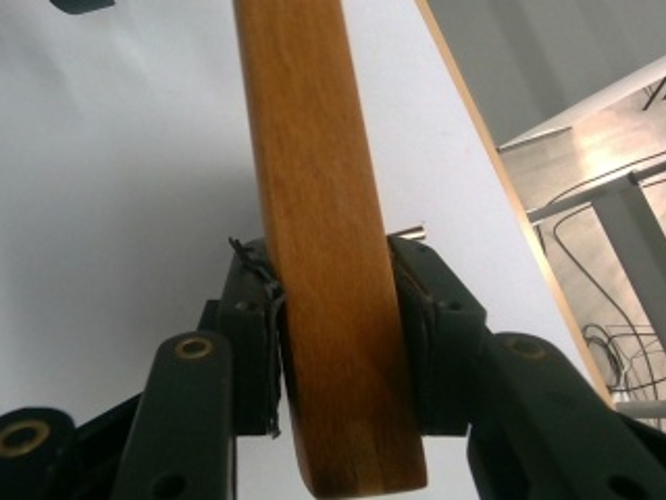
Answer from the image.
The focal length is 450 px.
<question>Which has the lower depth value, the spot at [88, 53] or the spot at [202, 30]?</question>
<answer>spot at [88, 53]</answer>
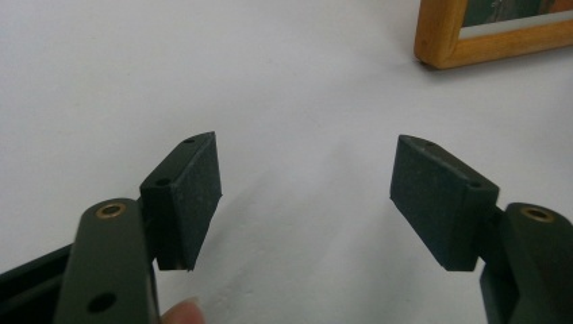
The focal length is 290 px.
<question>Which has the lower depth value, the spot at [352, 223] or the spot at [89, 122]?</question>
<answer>spot at [352, 223]</answer>
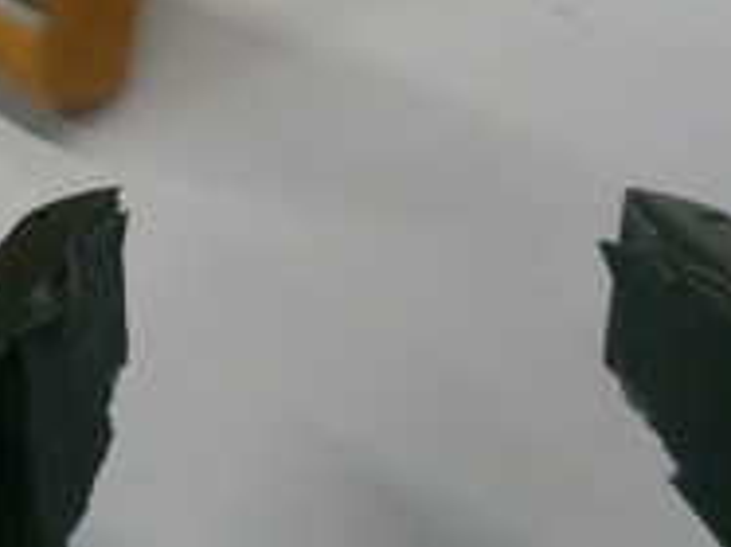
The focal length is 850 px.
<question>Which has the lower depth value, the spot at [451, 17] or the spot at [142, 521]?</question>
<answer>spot at [142, 521]</answer>
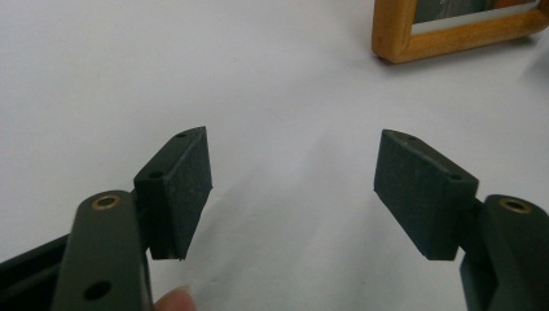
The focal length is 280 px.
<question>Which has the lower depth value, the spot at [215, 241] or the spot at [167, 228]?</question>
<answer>spot at [167, 228]</answer>
